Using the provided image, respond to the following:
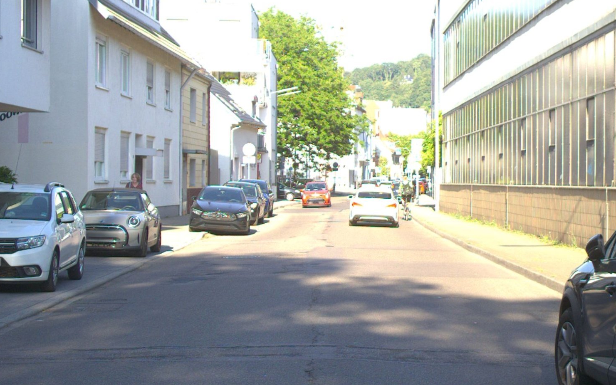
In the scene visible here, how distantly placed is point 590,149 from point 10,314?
1757cm

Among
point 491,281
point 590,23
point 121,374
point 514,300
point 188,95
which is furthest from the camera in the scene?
point 188,95

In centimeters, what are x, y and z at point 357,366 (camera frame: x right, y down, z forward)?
(41, 142, 1171)

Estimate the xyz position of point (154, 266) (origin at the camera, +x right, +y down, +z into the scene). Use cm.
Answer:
(-295, 141, 2745)

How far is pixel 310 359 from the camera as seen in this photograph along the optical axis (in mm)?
12116

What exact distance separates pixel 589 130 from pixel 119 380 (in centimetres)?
2180

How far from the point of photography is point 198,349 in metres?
13.0

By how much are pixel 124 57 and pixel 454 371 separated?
3300cm

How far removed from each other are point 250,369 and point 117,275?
12.7 metres

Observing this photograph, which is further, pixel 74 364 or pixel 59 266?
pixel 59 266

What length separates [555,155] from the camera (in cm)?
3643

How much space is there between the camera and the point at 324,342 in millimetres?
13498

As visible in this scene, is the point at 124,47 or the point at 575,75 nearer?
the point at 575,75

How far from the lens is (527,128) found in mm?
42128

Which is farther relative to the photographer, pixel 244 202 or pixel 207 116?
pixel 207 116

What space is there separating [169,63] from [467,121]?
14.4 m

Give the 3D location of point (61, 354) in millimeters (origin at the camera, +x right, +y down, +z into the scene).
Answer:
(-2244, 1473, 13035)

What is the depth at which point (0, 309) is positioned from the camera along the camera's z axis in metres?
17.5

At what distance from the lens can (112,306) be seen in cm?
1824

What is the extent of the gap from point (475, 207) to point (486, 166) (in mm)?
3385

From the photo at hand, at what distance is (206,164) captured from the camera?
62.2m

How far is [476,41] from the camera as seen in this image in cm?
5803

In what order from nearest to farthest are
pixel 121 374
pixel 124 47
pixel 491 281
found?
1. pixel 121 374
2. pixel 491 281
3. pixel 124 47
